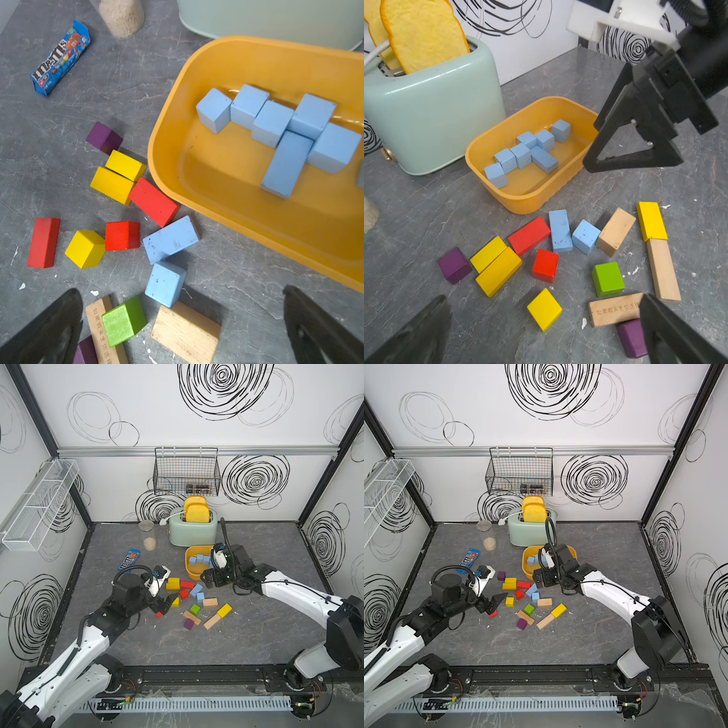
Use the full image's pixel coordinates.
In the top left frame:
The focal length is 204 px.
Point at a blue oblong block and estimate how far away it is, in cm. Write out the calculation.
Location: (170, 239)
Opposite edges: (146, 252), (194, 227)
Size in the image = √((194 − 146)² + (252 − 227)²) = 54 px
Real size ≈ 6.0 cm
Depth = focal length × real size / size in the image = 204 × 6.0 / 54 = 22.7 cm
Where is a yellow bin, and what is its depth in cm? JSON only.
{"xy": [306, 50], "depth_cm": 17.8}
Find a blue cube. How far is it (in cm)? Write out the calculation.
Location: (165, 283)
Opposite edges: (149, 278), (181, 289)
Size in the image = √((181 − 149)² + (289 − 278)²) = 34 px
Real size ≈ 3.3 cm
Depth = focal length × real size / size in the image = 204 × 3.3 / 34 = 19.8 cm
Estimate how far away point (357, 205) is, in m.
0.195
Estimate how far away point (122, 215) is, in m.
0.263
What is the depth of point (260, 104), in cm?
21.3
